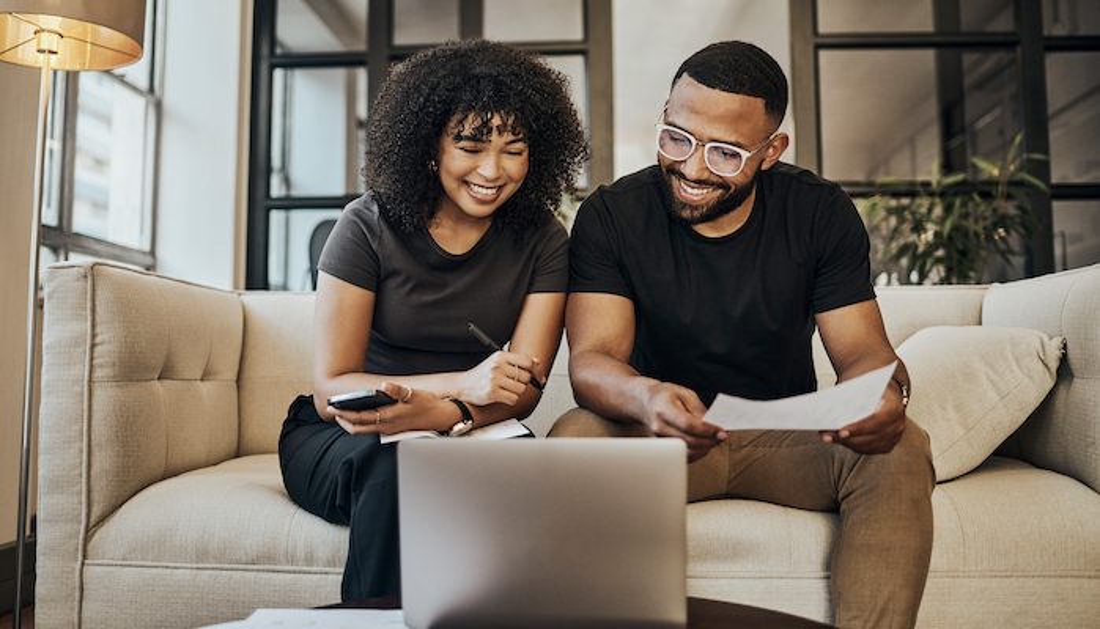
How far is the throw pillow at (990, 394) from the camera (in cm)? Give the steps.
Endpoints: (895, 349), (1064, 349)
Real size ≈ 31.8 cm
Size in pixels = 1064 - 895 = 169 px
Focal length ≈ 750 px
Depth = focal length * real size / size in pixels = 750 * 31.8 / 169 = 141.1 cm
